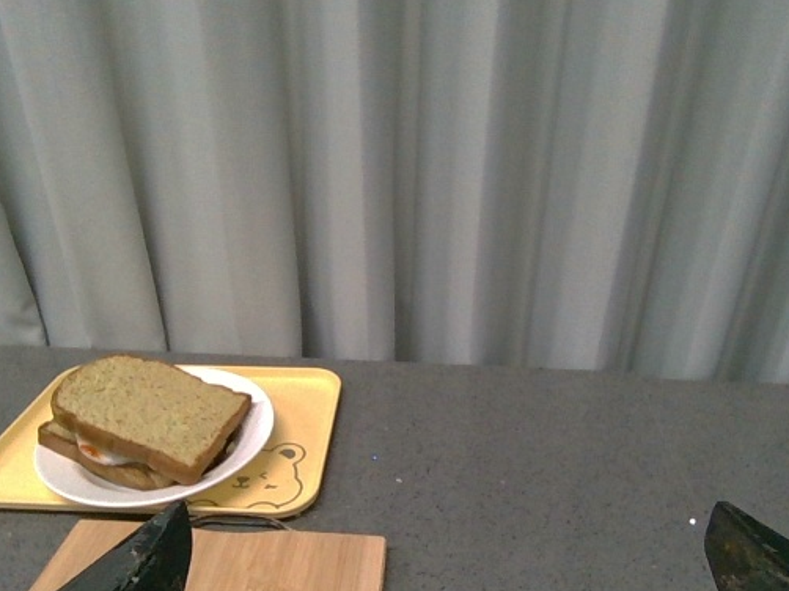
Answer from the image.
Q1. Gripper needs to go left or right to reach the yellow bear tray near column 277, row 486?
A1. With the gripper as reference, the yellow bear tray near column 277, row 486 sits to the left.

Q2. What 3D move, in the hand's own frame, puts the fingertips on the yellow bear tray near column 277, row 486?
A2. In the end effector's frame, the offset from the fingertips to the yellow bear tray near column 277, row 486 is 0.100 m left, 0.277 m down and 0.338 m forward.

